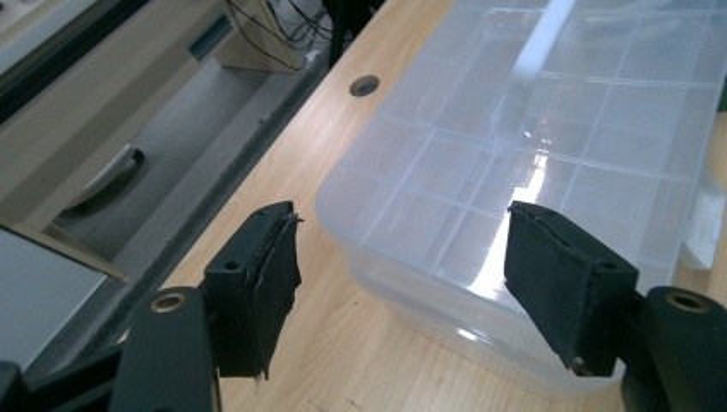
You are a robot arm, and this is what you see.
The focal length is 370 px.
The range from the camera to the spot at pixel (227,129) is 1.649 meters.
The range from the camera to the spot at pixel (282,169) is 0.524 meters.
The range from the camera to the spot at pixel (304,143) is 0.541 meters.
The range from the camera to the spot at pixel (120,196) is 1.618 meters.
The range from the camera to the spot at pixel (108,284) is 1.292 meters.
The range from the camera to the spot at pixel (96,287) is 1.266 meters.
